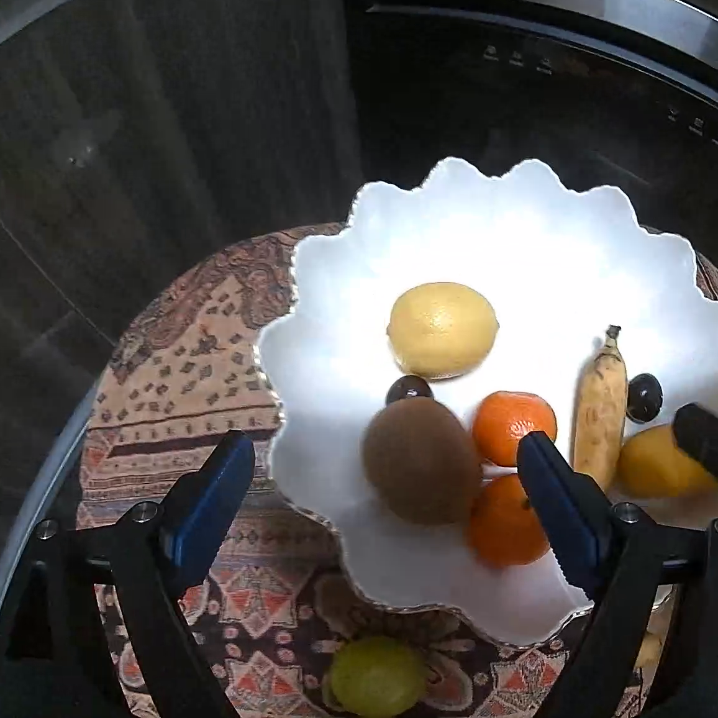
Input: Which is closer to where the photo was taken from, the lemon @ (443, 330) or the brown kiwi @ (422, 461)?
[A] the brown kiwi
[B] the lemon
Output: [A]
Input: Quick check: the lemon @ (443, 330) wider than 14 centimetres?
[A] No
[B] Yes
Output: [A]
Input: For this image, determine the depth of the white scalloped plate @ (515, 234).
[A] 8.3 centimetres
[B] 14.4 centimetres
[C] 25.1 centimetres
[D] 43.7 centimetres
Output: [C]
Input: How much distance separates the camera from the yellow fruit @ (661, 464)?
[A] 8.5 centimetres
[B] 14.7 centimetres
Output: [B]
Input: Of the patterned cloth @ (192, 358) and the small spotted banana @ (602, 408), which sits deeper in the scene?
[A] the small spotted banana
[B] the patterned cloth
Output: [B]
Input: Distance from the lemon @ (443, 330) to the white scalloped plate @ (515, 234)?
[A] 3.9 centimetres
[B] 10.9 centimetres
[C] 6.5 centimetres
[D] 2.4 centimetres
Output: [B]
